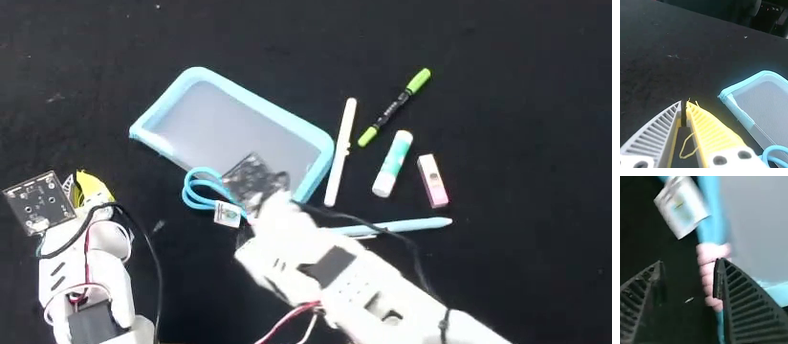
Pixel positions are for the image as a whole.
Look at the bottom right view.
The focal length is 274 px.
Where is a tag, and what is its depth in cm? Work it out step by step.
Pixel: (682, 204)
Edge pixels: (666, 182), (696, 227)
Size in the image = √((696 - 666)² + (227 - 182)²) = 54 px
Actual size ≈ 3.1 cm
Depth = focal length · actual size / size in the image = 274 · 3.1 / 54 = 15.7 cm
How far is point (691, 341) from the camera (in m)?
0.15
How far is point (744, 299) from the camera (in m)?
0.10
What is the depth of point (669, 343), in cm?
15.5
